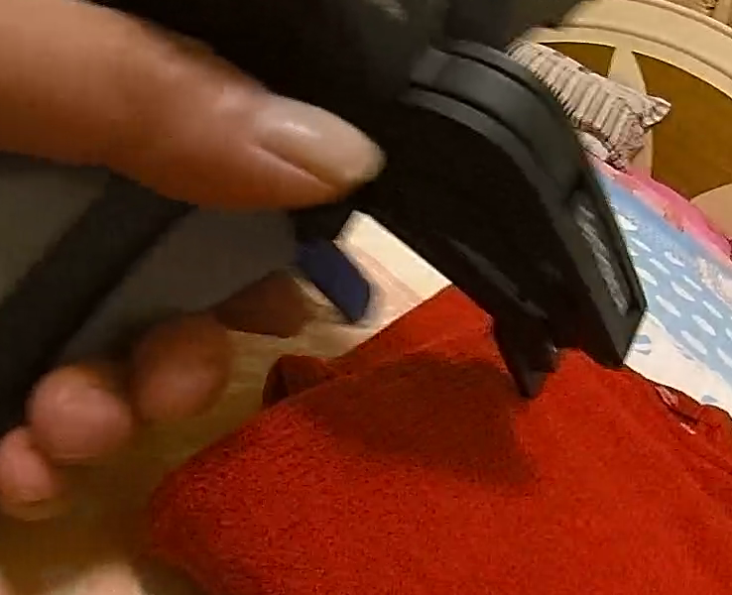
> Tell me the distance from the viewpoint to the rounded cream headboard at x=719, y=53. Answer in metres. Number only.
1.405
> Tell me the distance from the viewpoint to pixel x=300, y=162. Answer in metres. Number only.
0.076
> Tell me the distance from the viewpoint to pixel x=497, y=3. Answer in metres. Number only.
0.118
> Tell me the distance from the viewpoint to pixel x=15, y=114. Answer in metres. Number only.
0.063
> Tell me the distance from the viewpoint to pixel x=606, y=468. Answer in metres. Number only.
0.183
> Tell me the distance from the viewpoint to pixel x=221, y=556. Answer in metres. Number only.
0.099
